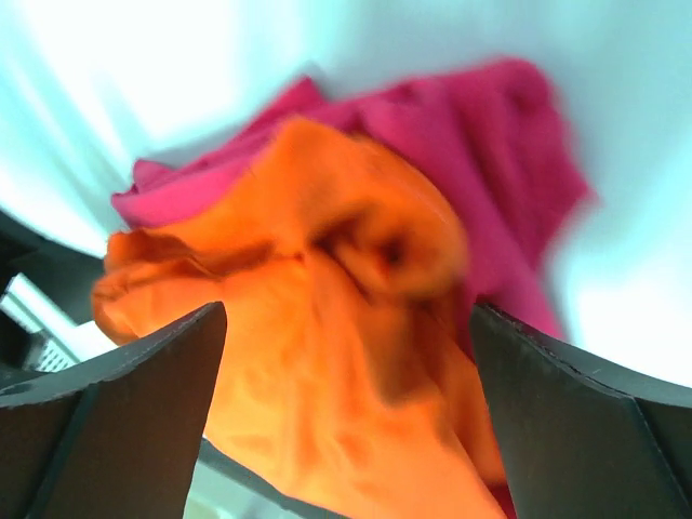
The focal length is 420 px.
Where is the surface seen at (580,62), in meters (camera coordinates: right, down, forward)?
(0.062, -0.050, 0.110)

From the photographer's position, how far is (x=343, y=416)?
0.155m

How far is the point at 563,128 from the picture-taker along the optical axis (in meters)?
0.121

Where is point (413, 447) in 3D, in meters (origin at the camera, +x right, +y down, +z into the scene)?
(0.026, 0.073, 0.155)

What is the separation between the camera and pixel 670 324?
5.67 inches

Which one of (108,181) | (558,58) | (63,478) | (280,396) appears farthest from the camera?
(108,181)

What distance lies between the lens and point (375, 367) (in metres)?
0.146

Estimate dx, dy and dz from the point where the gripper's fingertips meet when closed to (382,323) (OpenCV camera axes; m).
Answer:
(0.014, 0.008, -0.002)

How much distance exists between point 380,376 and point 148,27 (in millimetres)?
168

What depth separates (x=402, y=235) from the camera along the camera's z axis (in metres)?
0.137

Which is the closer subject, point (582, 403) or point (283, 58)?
point (582, 403)

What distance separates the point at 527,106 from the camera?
12.3 centimetres

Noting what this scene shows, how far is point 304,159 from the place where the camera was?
140 mm

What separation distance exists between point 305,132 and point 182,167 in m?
0.104

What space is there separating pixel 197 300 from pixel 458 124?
0.133 m

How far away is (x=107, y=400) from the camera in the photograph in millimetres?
78

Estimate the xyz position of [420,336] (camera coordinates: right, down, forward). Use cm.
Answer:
(2.7, 3.1, 15.2)

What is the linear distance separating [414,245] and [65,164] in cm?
26.3

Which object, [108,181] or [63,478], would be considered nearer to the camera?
[63,478]

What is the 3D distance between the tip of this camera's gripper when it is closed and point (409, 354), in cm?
3.1

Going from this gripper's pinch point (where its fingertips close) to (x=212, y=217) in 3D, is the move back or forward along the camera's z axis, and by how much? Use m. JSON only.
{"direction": "forward", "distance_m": 0.029}

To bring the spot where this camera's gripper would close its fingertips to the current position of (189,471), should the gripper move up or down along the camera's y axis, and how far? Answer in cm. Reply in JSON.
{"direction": "down", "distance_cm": 4.5}

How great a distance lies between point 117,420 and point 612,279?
15.2cm

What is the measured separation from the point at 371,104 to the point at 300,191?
0.037 meters

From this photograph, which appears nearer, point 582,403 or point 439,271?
point 582,403

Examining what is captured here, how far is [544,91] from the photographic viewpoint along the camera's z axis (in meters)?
0.117

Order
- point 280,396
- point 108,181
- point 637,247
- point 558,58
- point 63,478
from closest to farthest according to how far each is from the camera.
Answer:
point 63,478 < point 558,58 < point 637,247 < point 280,396 < point 108,181
